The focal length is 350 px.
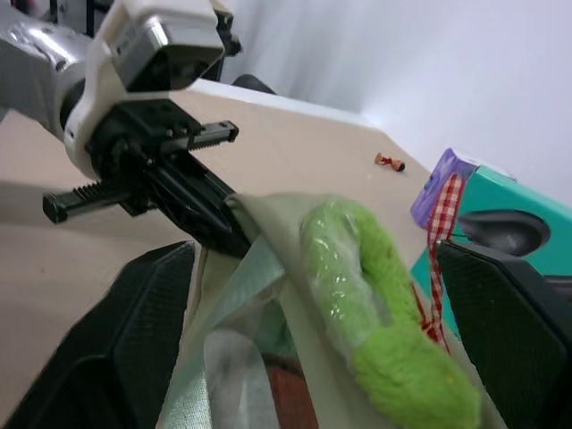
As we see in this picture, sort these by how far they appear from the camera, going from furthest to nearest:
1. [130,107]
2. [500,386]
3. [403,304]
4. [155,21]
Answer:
[130,107] > [155,21] > [403,304] > [500,386]

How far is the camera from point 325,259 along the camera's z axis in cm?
9.7

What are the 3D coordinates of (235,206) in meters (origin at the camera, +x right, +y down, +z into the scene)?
(-0.022, -0.003, 0.165)

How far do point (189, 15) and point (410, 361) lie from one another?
0.521 ft

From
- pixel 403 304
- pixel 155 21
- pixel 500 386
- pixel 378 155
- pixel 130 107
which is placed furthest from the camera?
pixel 378 155

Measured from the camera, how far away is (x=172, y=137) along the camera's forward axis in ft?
0.597

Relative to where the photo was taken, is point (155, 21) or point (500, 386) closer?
point (500, 386)

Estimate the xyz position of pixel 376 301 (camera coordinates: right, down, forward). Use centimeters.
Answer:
(2.5, 2.4, 9.4)

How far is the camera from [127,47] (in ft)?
0.498

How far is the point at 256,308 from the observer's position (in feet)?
0.504

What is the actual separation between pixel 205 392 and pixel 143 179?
0.362 feet

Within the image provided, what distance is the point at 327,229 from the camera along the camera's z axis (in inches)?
4.06

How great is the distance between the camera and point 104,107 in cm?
17.6

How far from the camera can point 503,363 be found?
71 millimetres

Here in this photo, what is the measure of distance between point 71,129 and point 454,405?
19.7 cm

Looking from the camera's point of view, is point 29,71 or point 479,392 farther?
point 29,71

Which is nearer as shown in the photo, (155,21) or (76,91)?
(155,21)

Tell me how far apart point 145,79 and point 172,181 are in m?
0.049

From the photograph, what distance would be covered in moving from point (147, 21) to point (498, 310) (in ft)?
0.518

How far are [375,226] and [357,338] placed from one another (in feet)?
0.123

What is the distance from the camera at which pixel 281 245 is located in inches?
5.25

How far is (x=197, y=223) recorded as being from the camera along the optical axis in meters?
0.173

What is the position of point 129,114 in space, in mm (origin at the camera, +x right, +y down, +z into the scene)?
(-76, -49, 175)
